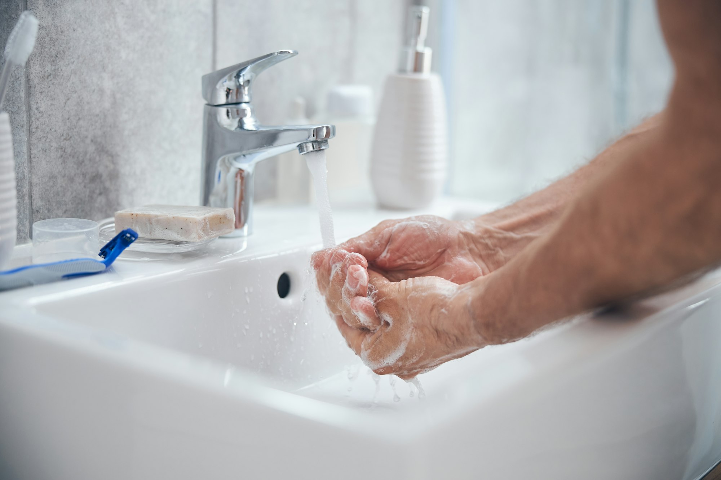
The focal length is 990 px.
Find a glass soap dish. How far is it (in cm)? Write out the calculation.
Location: (153, 243)
Edges: (99, 233), (204, 247)
Apparent size = sqrt((204 - 99)^2 + (247 - 233)^2) = 106 px
Physical size ≈ 8.8 cm
Depth = focal length * physical size / apparent size = 990 * 8.8 / 106 = 82.2 cm
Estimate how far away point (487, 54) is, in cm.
133.3
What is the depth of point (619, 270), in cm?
60.8
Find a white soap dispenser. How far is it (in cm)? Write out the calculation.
Location: (411, 126)
Edges: (405, 207), (419, 7)
Apparent size = sqrt((419 - 405)^2 + (207 - 7)^2) = 200 px
Physical size ≈ 21.8 cm
Depth = focal length * physical size / apparent size = 990 * 21.8 / 200 = 107.9 cm
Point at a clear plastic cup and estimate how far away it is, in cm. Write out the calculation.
Location: (64, 239)
Edges: (32, 242), (97, 236)
Apparent size = sqrt((97 - 32)^2 + (242 - 236)^2) = 65 px
Physical size ≈ 5.1 cm
Depth = focal length * physical size / apparent size = 990 * 5.1 / 65 = 77.7 cm
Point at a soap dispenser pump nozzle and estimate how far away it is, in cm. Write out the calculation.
Location: (416, 43)
Edges: (414, 72), (419, 5)
Apparent size = sqrt((419 - 414)^2 + (72 - 5)^2) = 67 px
Physical size ≈ 7.3 cm
Depth = focal length * physical size / apparent size = 990 * 7.3 / 67 = 107.9 cm
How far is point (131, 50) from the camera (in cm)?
89.4
